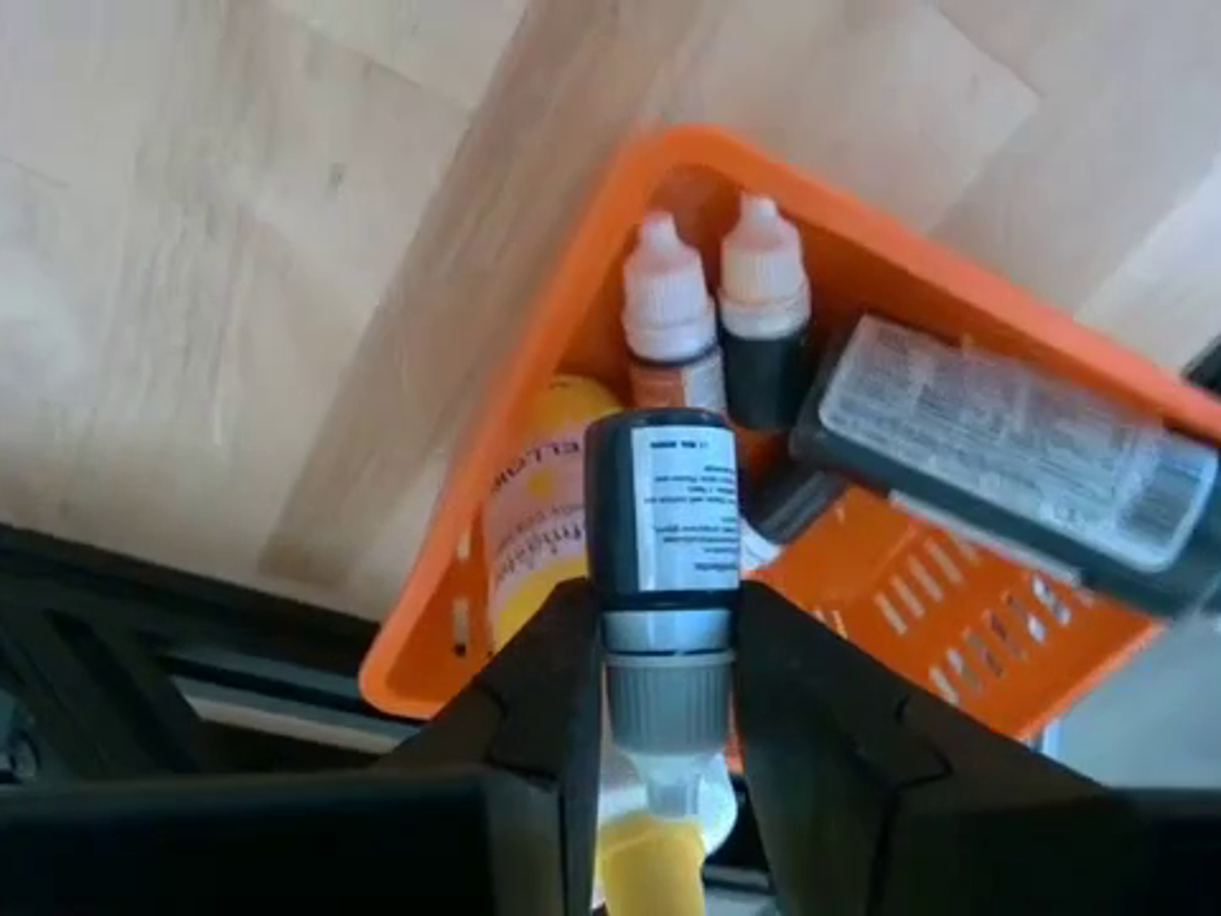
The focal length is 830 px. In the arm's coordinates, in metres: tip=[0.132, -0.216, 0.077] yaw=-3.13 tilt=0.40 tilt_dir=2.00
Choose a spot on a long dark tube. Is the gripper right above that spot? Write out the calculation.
Long dark tube: at (1067, 471)
Going straight down, the gripper lands at: (665, 609)
Gap right in the image: about 0.083 m
Gap up in the image: about -0.013 m (as if seen from straight overhead; perspective puts the point's pixel above the landing spot)
Image right, in the arm's axes = (cos(yaw), sin(yaw)) = (cos(-3.13), sin(-3.13)) = (-1.000, -0.012)
Image up, in the arm's axes = (-sin(yaw), cos(yaw)) = (0.012, -1.000)
Move = gap right * image right + gap up * image up = 0.083 * (-1.000, -0.012) + (-0.013) * (0.012, -1.000) = (-0.083, 0.012) m
Goal = tip + move = (0.132, -0.216) + (-0.083, 0.012) = (0.049, -0.204) m
Distance to move = sqrt((-0.083)^2 + 0.012^2) = 0.084 m
Lined up (within 0.02 m)? 0.084 >= 0.02, so no
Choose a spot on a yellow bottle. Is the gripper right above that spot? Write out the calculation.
Yellow bottle: at (543, 497)
Going straight down, the gripper lands at: (665, 609)
Gap right in the image: about -0.012 m
Gap up in the image: about -0.015 m (as if seen from straight overhead; perspective puts the point's pixel above the landing spot)
Image right, in the arm's axes = (cos(yaw), sin(yaw)) = (cos(-3.13), sin(-3.13)) = (-1.000, -0.012)
Image up, in the arm's axes = (-sin(yaw), cos(yaw)) = (0.012, -1.000)
Move = gap right * image right + gap up * image up = -0.012 * (-1.000, -0.012) + (-0.015) * (0.012, -1.000) = (0.012, 0.015) m
Goal = tip + move = (0.132, -0.216) + (0.012, 0.015) = (0.144, -0.201) m
Distance to move = sqrt(0.012^2 + 0.015^2) = 0.019 m
Lined up (within 0.02 m)? 0.019 < 0.02, so yes
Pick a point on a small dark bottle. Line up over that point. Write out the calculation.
Small dark bottle: at (665, 550)
Going straight down, the gripper lands at: (665, 609)
Gap right in the image: about -0.002 m
Gap up in the image: about 0.015 m
Image right, in the arm's axes = (cos(yaw), sin(yaw)) = (cos(-3.13), sin(-3.13)) = (-1.000, -0.012)
Image up, in the arm's axes = (-sin(yaw), cos(yaw)) = (0.012, -1.000)
Move = gap right * image right + gap up * image up = -0.002 * (-1.000, -0.012) + 0.015 * (0.012, -1.000) = (0.002, -0.015) m
Goal = tip + move = (0.132, -0.216) + (0.002, -0.015) = (0.134, -0.231) m
Distance to move = sqrt(0.002^2 + (-0.015)^2) = 0.015 m
Lined up already (within 0.02 m)? 0.015 < 0.02, so yes
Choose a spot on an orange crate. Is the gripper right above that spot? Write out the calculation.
Orange crate: at (945, 599)
Going straight down, the gripper lands at: (665, 609)
Gap right in the image: about 0.088 m
Gap up in the image: about -0.075 m
Image right, in the arm's axes = (cos(yaw), sin(yaw)) = (cos(-3.13), sin(-3.13)) = (-1.000, -0.012)
Image up, in the arm's axes = (-sin(yaw), cos(yaw)) = (0.012, -1.000)
Move = gap right * image right + gap up * image up = 0.088 * (-1.000, -0.012) + (-0.075) * (0.012, -1.000) = (-0.089, 0.074) m
Goal = tip + move = (0.132, -0.216) + (-0.089, 0.074) = (0.043, -0.142) m
Distance to move = sqrt((-0.089)^2 + 0.074^2) = 0.116 m
Lined up (within 0.02 m)? 0.116 >= 0.02, so no
